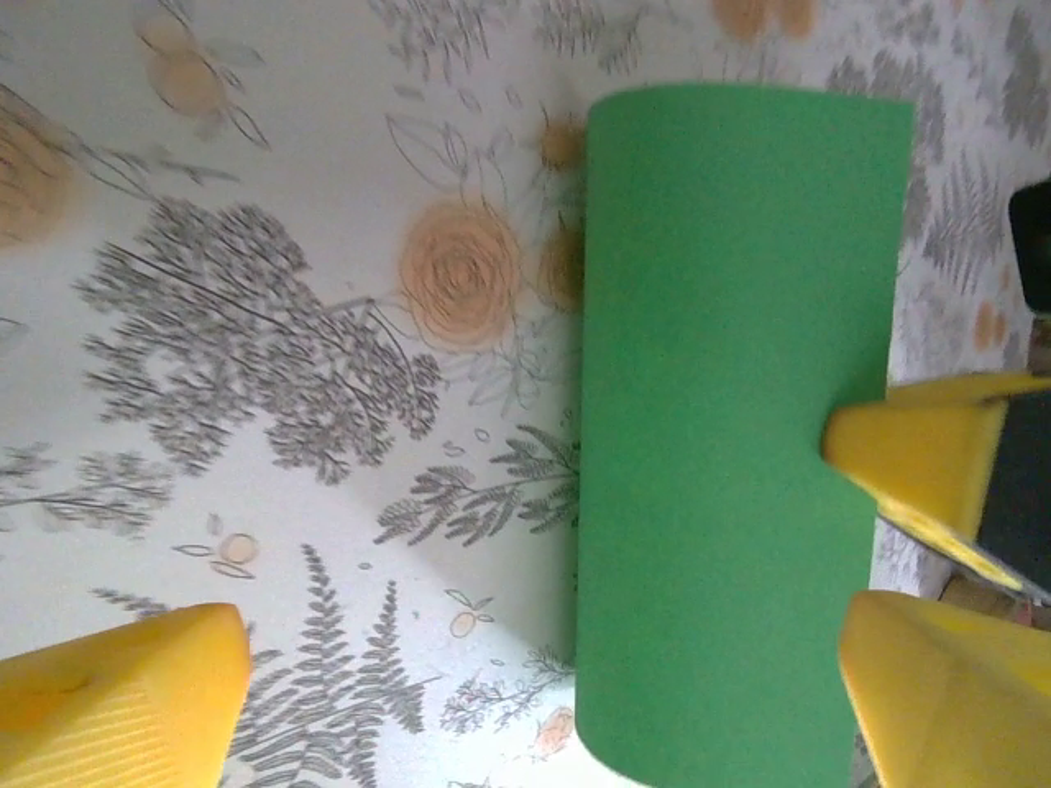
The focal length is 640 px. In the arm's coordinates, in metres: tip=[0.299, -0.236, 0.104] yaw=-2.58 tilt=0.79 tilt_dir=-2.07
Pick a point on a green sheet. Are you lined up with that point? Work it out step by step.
Green sheet: at (746, 204)
Going straight down, the gripper lands at: (310, 510)
Gap right in the picture ≈ 0.086 m
Gap up in the picture ≈ 0.073 m
Picture right, in the arm's axes = (cos(yaw), sin(yaw)) = (cos(-2.58), sin(-2.58)) = (-0.846, -0.533)
Picture up, in the arm's axes = (-sin(yaw), cos(yaw)) = (0.533, -0.846)
Move = gap right * picture right + gap up * picture up = 0.086 * (-0.846, -0.533) + 0.073 * (0.533, -0.846) = (-0.034, -0.108) m
New position = tip + move = (0.299, -0.236) + (-0.034, -0.108) = (0.265, -0.344) m
Length of the move = sqrt((-0.034)^2 + (-0.108)^2) = 0.113 m
Lined up (within 0.02 m)? 0.113 >= 0.02, so no
